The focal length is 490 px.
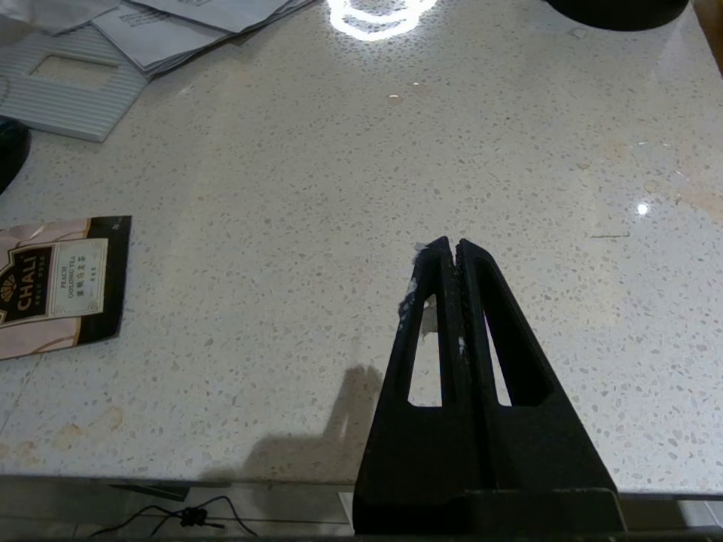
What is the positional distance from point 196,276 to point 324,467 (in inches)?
5.56

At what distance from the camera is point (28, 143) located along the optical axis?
0.38m

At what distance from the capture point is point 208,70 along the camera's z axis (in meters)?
0.41

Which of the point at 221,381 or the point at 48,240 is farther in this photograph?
the point at 48,240

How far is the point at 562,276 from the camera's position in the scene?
0.933 ft

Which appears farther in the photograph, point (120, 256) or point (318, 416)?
point (120, 256)

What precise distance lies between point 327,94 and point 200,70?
0.364 feet

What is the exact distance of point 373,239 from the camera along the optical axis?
30.9 centimetres

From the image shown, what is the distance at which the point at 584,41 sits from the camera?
1.268 ft

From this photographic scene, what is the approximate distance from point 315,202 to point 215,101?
131mm

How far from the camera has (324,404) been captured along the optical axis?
0.862 ft

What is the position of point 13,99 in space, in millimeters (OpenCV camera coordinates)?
(-268, -133, 401)

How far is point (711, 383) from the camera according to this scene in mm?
247

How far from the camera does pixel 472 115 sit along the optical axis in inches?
13.95

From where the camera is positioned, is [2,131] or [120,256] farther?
[2,131]

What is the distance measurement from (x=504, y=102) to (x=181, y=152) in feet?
0.79

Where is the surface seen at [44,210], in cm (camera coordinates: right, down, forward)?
(-21.6, -4.2, 35.1)

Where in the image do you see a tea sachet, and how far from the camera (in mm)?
(41, 287), 313 mm
